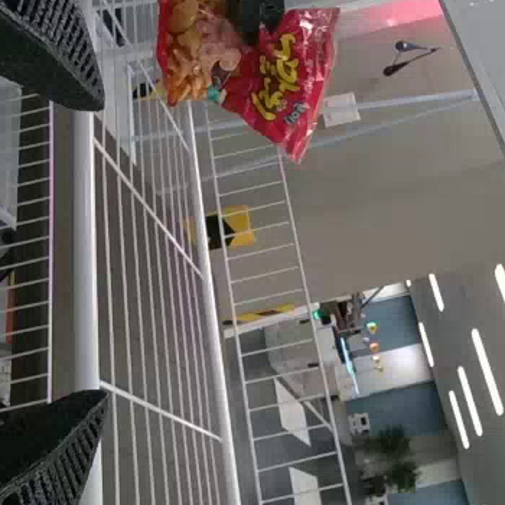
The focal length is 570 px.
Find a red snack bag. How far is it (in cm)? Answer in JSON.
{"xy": [276, 88], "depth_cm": 61.3}
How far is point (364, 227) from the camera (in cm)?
194.0
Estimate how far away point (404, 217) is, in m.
1.938
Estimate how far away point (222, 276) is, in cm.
201.5
